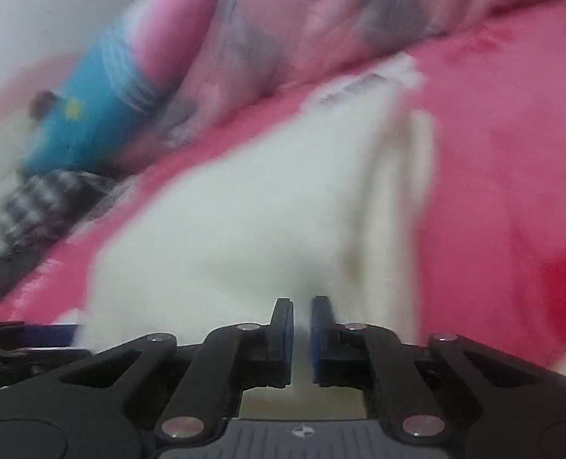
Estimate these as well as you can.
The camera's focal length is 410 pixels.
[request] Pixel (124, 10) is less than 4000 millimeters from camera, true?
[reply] yes
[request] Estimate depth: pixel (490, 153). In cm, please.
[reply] 23.9
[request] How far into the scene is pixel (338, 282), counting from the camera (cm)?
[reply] 15.1
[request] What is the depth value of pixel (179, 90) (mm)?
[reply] 848
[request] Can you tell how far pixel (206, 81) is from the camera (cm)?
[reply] 80.0
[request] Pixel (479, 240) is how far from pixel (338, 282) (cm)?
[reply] 8.3
